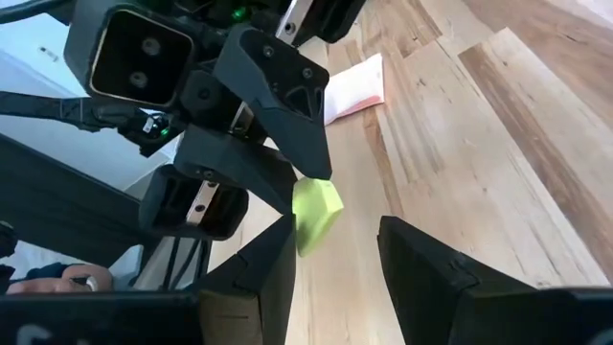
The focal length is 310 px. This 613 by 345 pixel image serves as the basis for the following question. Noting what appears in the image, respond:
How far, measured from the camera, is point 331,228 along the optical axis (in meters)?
0.269

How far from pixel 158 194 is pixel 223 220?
40 millimetres

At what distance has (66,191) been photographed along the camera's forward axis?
1667 millimetres

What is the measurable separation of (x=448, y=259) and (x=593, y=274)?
14.1 centimetres

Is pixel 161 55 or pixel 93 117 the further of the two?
pixel 93 117

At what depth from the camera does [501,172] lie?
0.208 metres

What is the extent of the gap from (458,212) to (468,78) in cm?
12.6

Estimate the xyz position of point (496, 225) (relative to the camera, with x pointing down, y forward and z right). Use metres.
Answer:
(0.033, 0.192, 0.114)

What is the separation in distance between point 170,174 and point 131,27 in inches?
2.68

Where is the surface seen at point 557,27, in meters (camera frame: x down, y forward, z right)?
(-0.113, 0.239, 0.191)

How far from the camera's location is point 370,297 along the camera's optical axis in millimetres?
216

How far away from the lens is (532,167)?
0.198 meters

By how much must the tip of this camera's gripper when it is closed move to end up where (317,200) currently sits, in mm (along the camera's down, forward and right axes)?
(-8, 9, -9)

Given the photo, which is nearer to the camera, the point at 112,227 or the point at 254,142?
the point at 254,142

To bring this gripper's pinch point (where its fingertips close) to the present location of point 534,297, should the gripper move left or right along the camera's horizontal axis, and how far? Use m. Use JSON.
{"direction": "right", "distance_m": 0.019}

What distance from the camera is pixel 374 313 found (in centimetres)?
20.9

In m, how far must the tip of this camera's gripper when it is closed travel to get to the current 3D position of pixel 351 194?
0.168

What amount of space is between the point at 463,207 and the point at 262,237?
0.172 metres

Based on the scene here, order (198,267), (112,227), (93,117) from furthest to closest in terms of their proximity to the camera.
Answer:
1. (112,227)
2. (93,117)
3. (198,267)

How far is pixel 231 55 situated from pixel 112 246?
2.085 metres

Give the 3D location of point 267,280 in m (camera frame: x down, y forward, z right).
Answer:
(0.022, 0.062, -0.009)

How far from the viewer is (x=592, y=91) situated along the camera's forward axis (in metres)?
0.200

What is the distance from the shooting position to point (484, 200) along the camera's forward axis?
20.5cm

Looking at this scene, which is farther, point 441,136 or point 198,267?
point 198,267

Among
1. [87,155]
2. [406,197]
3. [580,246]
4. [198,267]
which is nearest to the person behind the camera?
[580,246]

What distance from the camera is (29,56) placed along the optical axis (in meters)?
2.157

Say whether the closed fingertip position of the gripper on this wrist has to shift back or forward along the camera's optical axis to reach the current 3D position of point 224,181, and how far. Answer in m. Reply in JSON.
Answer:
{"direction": "forward", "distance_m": 0.046}
